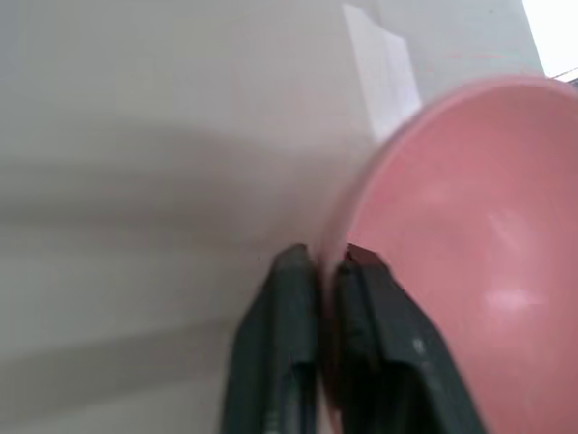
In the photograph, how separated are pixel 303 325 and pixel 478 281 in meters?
0.109

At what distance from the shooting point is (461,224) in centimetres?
13.5

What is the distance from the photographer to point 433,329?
0.066 meters

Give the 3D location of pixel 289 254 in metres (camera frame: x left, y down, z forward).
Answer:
(-0.001, 0.008, 0.079)

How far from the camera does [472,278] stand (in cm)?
14.2

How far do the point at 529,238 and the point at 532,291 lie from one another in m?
0.023

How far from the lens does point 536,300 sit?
0.145 metres

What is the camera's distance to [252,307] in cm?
6.8

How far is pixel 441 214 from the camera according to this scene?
0.428ft

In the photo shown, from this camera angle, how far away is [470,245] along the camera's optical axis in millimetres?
139

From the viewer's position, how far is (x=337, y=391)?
0.068m

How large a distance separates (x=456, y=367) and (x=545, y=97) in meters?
0.082

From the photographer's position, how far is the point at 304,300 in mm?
67

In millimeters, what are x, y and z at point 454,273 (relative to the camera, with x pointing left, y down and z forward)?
(-67, 22, 140)

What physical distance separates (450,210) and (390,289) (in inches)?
2.97

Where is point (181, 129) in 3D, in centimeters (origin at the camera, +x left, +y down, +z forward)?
(3.4, -2.8, 11.6)
